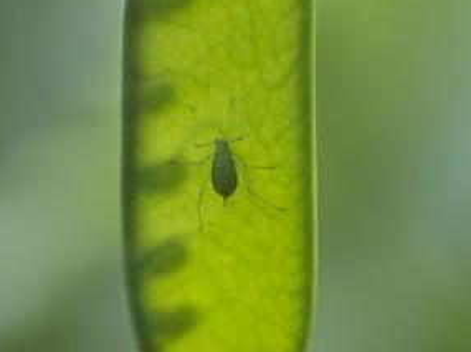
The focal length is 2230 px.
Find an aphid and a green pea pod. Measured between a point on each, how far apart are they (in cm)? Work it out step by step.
Aphid: pixel (227, 171), depth: about 16.5 cm
Green pea pod: pixel (222, 104), depth: about 16.3 cm
Offset in the image plane: about 0.5 cm
Depth offset = 16.5 - 16.3 = 0.2 cm
Total distance = sqrt(offset in the image plane^2 + depth offset^2) = sqrt(0.5^2 + 0.2^2) = 0.5 cm
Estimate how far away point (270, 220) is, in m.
0.164
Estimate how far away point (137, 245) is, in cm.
16.6
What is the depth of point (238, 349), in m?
0.172
